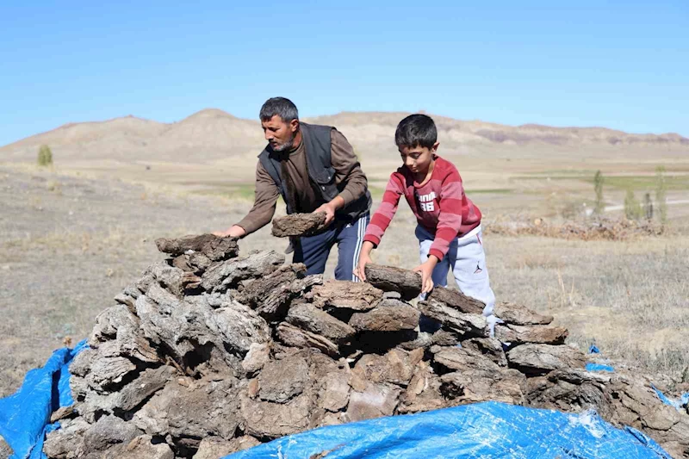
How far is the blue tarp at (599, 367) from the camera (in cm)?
421.9
